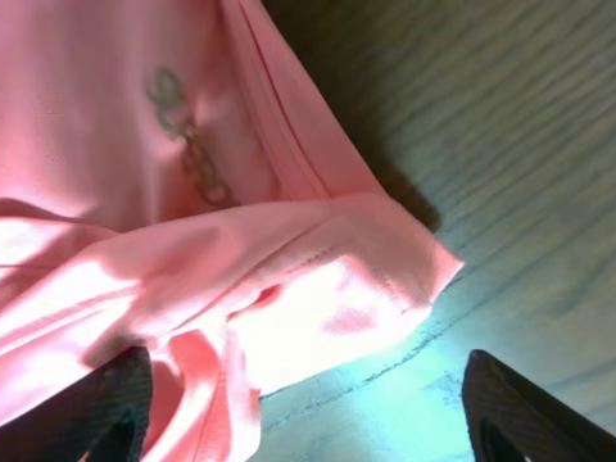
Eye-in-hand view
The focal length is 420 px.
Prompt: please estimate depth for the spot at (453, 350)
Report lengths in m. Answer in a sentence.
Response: The estimated depth of the spot at (453, 350) from the camera is 0.149 m.

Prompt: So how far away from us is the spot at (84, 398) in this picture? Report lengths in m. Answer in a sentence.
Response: The spot at (84, 398) sits 0.069 m from the camera.

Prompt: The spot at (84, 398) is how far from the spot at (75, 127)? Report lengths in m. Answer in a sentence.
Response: Measured in 3D, the distance from the spot at (75, 127) to the spot at (84, 398) is 0.064 m.

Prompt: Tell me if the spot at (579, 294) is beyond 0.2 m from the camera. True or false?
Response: false

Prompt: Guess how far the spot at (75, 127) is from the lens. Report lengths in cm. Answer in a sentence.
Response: Along the camera's viewing axis, the spot at (75, 127) is 10.0 cm out.

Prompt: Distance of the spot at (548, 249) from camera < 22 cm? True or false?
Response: true

